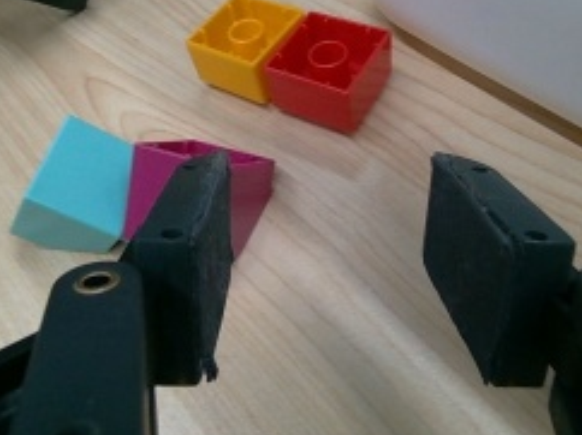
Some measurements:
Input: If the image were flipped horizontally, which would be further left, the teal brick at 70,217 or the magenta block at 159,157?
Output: the magenta block
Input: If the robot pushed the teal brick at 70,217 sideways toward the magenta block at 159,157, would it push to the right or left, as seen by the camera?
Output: right
